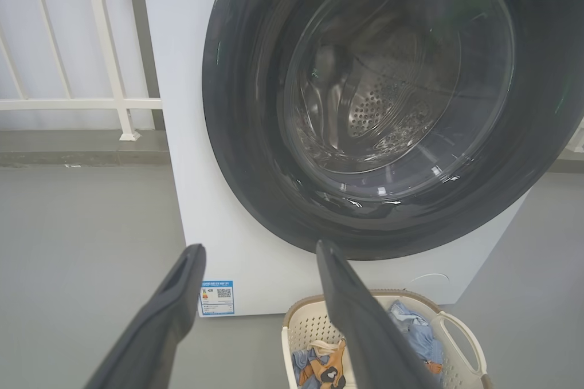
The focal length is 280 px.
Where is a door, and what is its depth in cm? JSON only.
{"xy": [246, 172], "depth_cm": 33.0}
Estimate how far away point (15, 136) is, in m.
0.82
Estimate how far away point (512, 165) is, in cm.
34.7
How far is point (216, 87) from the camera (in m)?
0.28
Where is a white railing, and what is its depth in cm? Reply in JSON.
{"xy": [114, 102], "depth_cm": 79.5}
